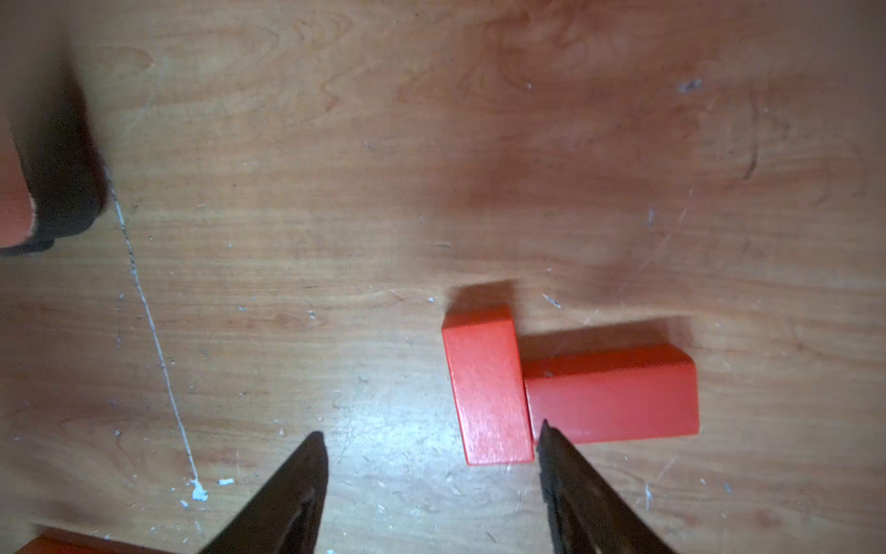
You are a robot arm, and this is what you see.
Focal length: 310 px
### Is the separation between the small red rectangular block at column 478, row 335 and the tool tip below 3.4 inches?
(a) Yes
(b) No
(a)

